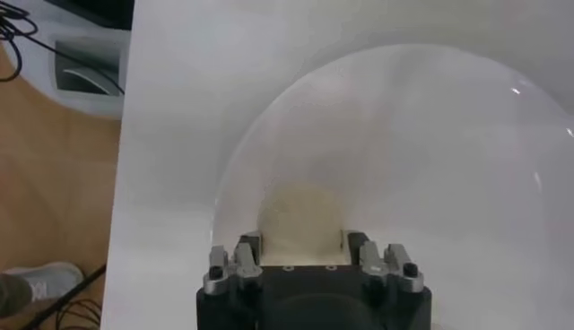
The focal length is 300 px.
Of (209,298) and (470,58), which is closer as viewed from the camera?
(209,298)

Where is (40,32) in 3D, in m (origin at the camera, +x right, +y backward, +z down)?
(-0.602, -0.709, -0.333)

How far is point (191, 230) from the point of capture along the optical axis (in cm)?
25.5

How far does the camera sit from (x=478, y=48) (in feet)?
0.81

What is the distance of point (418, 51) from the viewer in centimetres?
22.7

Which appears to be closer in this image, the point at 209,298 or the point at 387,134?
the point at 209,298

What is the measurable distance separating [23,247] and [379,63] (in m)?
1.29

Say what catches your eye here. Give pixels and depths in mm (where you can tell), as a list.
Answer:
- plate (430, 134): 243 mm
- baozi (300, 211)

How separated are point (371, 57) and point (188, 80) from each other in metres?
0.15

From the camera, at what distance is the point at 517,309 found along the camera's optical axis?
0.25m

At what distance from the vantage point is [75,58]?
763mm

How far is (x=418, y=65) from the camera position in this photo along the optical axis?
227mm

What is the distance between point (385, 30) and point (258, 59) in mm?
109

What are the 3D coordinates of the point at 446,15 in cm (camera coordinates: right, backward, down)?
(13.2, -24.6, -13.0)

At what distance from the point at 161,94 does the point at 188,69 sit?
3.2 cm

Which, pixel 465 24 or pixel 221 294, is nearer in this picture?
pixel 221 294

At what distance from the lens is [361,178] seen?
0.25 m

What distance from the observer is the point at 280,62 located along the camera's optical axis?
249mm
